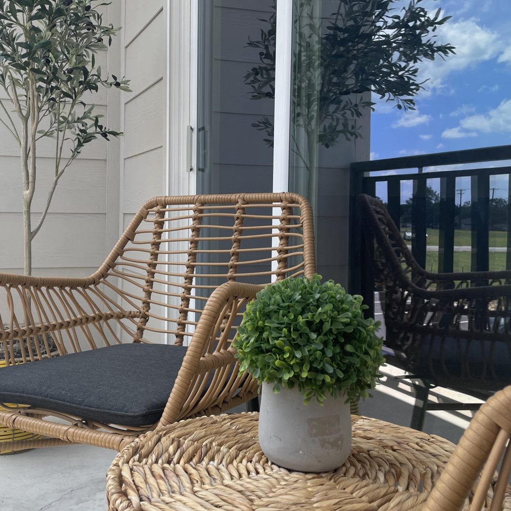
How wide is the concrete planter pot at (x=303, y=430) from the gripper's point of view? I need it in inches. 4.8
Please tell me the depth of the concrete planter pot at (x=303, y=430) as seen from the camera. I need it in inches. 40.3
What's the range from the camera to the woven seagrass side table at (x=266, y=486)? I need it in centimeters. 99.8
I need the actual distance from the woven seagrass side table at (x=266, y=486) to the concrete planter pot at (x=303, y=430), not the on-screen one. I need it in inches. 3.3
